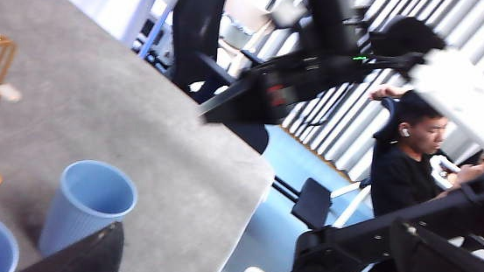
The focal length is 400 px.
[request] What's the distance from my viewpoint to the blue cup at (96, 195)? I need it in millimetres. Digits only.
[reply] 491
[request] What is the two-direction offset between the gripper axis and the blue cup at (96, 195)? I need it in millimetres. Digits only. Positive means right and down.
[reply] -198, 149
